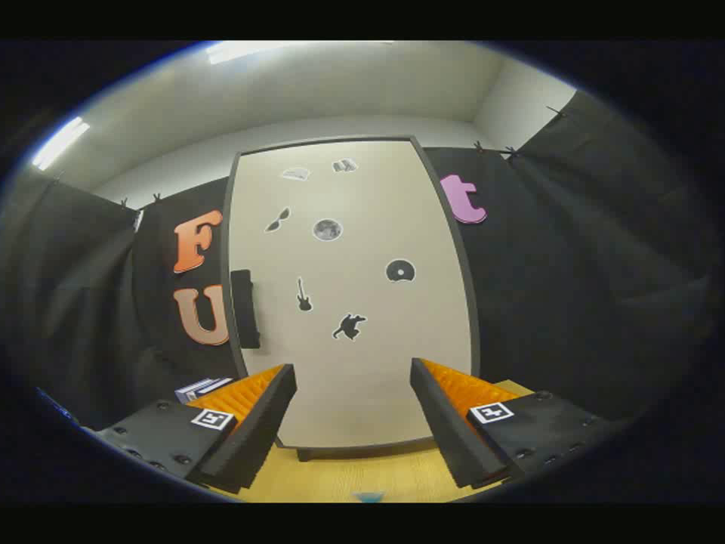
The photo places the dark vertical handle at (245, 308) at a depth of 0.312 m.
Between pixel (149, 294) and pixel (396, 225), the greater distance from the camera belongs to pixel (149, 294).
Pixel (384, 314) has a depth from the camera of 0.337 m.
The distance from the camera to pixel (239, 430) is 0.066 m.
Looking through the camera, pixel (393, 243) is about 0.356 m away.
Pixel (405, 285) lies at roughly 0.346 m from the camera.
